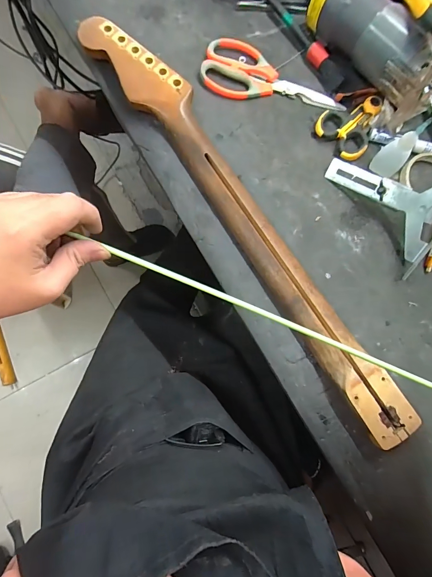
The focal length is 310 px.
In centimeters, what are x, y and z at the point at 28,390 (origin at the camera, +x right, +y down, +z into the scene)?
(-65.3, 35.9, 102.2)

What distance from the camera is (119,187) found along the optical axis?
1245 millimetres

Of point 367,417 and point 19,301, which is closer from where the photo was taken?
point 19,301

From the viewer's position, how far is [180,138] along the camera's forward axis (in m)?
0.415

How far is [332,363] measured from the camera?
0.352 meters

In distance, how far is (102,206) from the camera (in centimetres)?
79.7

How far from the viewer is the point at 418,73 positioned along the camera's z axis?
39.5 centimetres

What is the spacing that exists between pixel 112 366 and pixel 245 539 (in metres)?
0.364

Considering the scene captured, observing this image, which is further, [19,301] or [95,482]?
[95,482]

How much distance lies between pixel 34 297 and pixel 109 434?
9.51 inches

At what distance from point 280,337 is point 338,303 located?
0.278 ft

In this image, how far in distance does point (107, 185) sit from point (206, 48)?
893 millimetres

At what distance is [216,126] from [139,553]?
0.479 meters

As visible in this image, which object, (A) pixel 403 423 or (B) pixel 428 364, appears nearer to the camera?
(A) pixel 403 423

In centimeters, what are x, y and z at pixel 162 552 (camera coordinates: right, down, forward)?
(-3.8, 18.7, 19.9)

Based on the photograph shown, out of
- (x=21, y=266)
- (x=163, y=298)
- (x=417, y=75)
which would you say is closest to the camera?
(x=21, y=266)

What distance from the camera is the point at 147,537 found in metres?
0.212

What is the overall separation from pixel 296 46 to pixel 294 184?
0.214 meters

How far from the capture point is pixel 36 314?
3.578ft

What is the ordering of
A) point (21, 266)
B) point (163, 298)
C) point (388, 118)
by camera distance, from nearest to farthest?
point (21, 266) → point (388, 118) → point (163, 298)

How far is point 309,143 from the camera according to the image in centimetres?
45.1

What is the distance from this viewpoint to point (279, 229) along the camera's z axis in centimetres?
41.7

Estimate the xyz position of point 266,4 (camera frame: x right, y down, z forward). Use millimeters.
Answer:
(72, -408, 496)
